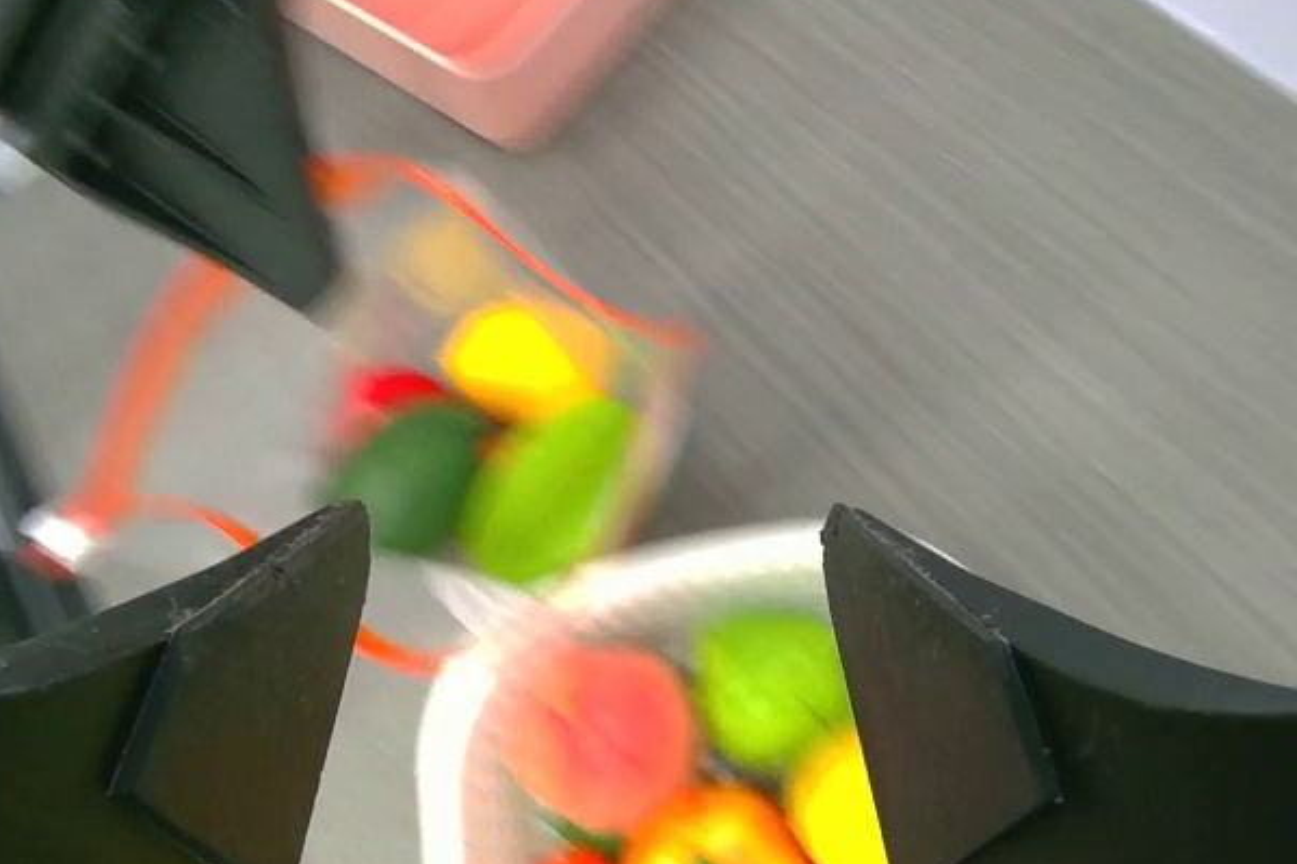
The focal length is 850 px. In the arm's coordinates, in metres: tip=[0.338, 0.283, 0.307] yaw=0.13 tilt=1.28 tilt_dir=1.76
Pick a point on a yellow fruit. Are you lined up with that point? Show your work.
Yellow fruit: at (832, 813)
Spot straight below the gripper: (694, 675)
Gap right in the picture ~ 0.050 m
Gap up in the picture ~ -0.052 m
Picture right, in the arm's axes = (cos(yaw), sin(yaw)) = (cos(0.13), sin(0.13)) = (0.992, 0.130)
Picture up, in the arm's axes = (-sin(yaw), cos(yaw)) = (-0.130, 0.992)
Move = gap right * picture right + gap up * picture up = 0.050 * (0.992, 0.130) + (-0.052) * (-0.130, 0.992) = (0.056, -0.045) m
Target = tip + move = (0.338, 0.283) + (0.056, -0.045) = (0.394, 0.238) m
Length of the move = sqrt(0.056**2 + (-0.045)**2) = 0.072 m
Lined up (within 0.02 m)? 0.072 >= 0.02, so no
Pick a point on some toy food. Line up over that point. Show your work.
Toy food: at (600, 726)
Spot straight below the gripper: (694, 675)
Gap right in the picture ~ -0.037 m
Gap up in the picture ~ -0.022 m
Picture right, in the arm's axes = (cos(yaw), sin(yaw)) = (cos(0.13), sin(0.13)) = (0.992, 0.130)
Picture up, in the arm's axes = (-sin(yaw), cos(yaw)) = (-0.130, 0.992)
Move = gap right * picture right + gap up * picture up = -0.037 * (0.992, 0.130) + (-0.022) * (-0.130, 0.992) = (-0.034, -0.027) m
Target = tip + move = (0.338, 0.283) + (-0.034, -0.027) = (0.304, 0.256) m
Length of the move = sqrt((-0.034)**2 + (-0.027)**2) = 0.043 m
Already lined up (within 0.02 m)? 0.043 >= 0.02, so no
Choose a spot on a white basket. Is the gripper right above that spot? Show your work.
White basket: at (481, 830)
Spot straight below the gripper: (694, 675)
Gap right in the picture ~ -0.089 m
Gap up in the picture ~ -0.062 m
Picture right, in the arm's axes = (cos(yaw), sin(yaw)) = (cos(0.13), sin(0.13)) = (0.992, 0.130)
Picture up, in the arm's axes = (-sin(yaw), cos(yaw)) = (-0.130, 0.992)
Move = gap right * picture right + gap up * picture up = -0.089 * (0.992, 0.130) + (-0.062) * (-0.130, 0.992) = (-0.080, -0.073) m
Target = tip + move = (0.338, 0.283) + (-0.080, -0.073) = (0.258, 0.210) m
Length of the move = sqrt((-0.080)**2 + (-0.073)**2) = 0.108 m
Lined up (within 0.02 m)? 0.108 >= 0.02, so no
